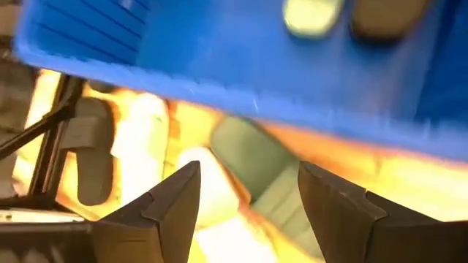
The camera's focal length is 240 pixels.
- the 3d offset from hand to the green slide located at <263, 183> in hand frame
Reply in plain English.
- Shift 1.4 inches to the right, 5.7 inches down and 8.3 inches forward.
